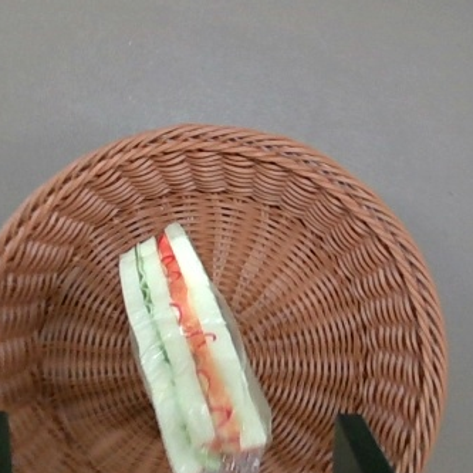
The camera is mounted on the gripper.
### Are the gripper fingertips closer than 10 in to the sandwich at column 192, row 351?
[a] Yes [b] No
a

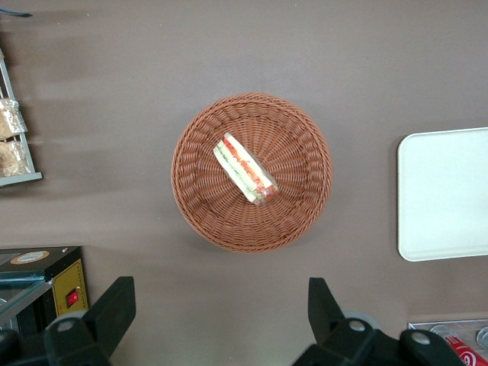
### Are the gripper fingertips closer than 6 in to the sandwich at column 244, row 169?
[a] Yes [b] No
b

